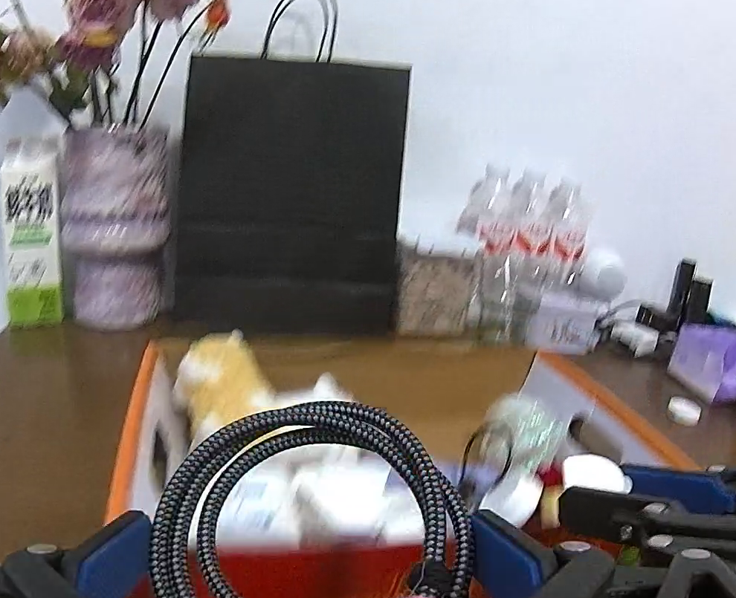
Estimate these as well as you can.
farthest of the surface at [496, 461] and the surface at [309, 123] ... the surface at [309, 123]
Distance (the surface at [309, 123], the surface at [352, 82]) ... 7 centimetres
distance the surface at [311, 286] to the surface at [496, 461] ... 35 centimetres
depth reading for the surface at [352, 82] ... 60 centimetres
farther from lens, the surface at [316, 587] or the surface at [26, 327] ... the surface at [26, 327]
